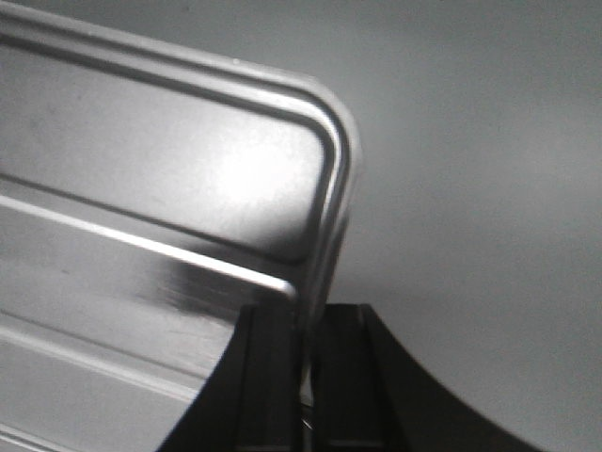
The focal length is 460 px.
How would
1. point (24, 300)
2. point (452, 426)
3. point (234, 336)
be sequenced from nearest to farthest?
point (452, 426), point (234, 336), point (24, 300)

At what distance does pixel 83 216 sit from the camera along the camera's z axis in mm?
134

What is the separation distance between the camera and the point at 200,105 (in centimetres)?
12.5

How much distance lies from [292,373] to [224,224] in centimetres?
5.1

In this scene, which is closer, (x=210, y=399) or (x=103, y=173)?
(x=210, y=399)

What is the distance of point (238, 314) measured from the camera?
0.426 ft

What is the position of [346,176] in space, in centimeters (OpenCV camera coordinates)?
(1.2, -0.9, 11.9)

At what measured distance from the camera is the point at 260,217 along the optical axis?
0.125m

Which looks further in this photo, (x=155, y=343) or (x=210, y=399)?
(x=155, y=343)

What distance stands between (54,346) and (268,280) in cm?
7.4

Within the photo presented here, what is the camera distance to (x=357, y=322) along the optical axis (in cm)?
10.6

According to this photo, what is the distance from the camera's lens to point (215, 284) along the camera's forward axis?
13.0cm

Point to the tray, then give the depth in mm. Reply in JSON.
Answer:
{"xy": [168, 169], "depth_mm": 128}

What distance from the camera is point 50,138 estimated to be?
0.433 ft

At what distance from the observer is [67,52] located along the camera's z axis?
0.411 feet

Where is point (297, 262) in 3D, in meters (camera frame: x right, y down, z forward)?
(-0.001, 0.014, 0.124)

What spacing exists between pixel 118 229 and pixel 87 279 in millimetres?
19

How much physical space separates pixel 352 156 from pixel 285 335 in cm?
4.7
